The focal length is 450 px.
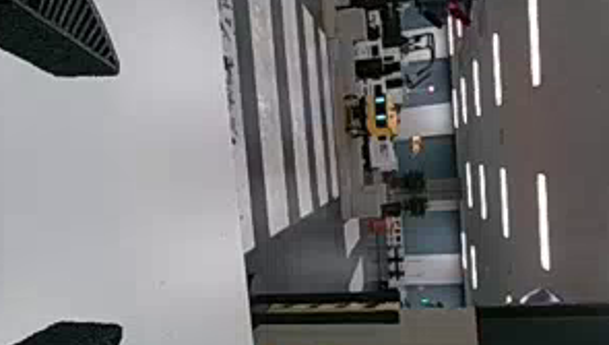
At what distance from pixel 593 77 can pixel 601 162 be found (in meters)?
0.778

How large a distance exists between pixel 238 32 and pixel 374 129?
4.399 m

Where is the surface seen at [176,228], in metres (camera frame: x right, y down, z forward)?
(-0.132, 0.057, 0.452)

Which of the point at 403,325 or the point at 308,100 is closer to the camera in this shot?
the point at 403,325

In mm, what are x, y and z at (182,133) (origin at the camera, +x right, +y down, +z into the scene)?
(-133, -42, 484)

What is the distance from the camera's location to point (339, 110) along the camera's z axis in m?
6.777

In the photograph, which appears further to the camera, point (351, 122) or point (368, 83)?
point (368, 83)

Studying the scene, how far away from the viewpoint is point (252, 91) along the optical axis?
9.995 feet

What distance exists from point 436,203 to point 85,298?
33.181 ft

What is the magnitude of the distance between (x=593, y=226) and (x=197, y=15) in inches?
192.53

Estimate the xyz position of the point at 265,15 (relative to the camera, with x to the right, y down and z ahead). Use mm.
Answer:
(-306, -1195, 3475)

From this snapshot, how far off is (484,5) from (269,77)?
20.870 ft

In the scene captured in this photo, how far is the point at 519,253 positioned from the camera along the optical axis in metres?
7.216

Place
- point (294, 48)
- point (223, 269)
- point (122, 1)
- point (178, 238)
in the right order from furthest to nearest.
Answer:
1. point (294, 48)
2. point (223, 269)
3. point (178, 238)
4. point (122, 1)

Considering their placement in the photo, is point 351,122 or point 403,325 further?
point 351,122

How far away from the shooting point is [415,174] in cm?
1007.5

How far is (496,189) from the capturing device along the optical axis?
8451mm

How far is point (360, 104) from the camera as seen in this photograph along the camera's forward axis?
7.056 meters

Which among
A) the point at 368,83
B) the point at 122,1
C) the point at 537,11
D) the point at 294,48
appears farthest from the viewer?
the point at 368,83

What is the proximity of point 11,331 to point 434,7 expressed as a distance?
6605mm

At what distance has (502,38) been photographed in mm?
7300

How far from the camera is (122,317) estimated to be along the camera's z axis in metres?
0.353

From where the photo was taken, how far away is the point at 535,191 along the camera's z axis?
6288 mm
